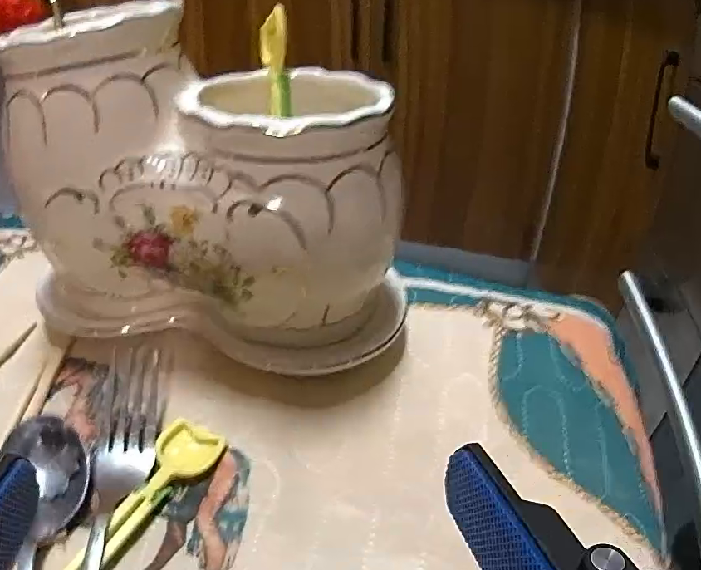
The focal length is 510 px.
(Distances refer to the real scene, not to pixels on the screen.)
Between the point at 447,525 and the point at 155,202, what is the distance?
16.2 cm

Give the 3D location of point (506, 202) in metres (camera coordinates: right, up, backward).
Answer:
(0.353, 0.184, -1.101)

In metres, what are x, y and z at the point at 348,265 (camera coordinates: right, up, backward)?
(-0.001, 0.007, -0.189)

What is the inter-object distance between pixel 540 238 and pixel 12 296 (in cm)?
107.8

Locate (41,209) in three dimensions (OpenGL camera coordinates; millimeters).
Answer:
(-122, 32, -176)

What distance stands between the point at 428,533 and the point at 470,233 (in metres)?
1.046

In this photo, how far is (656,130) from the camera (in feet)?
1.746

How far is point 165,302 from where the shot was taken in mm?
221

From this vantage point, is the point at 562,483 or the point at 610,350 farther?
the point at 610,350

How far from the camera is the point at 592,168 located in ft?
2.613

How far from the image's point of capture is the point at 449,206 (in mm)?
1126

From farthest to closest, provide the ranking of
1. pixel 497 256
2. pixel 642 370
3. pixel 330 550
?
pixel 497 256 → pixel 642 370 → pixel 330 550

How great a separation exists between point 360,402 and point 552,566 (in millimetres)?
148

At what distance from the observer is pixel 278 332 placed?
206 millimetres

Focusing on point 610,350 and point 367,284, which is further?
point 610,350

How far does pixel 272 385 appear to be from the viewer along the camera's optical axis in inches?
8.70

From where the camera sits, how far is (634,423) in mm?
219

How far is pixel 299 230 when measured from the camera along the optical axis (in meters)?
0.172

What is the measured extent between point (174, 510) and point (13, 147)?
0.515 feet

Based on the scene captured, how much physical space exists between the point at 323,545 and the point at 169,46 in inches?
7.70

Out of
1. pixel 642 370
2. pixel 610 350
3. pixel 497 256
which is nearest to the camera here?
pixel 610 350

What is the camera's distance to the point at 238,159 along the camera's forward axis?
0.165 metres

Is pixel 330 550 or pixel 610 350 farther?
pixel 610 350
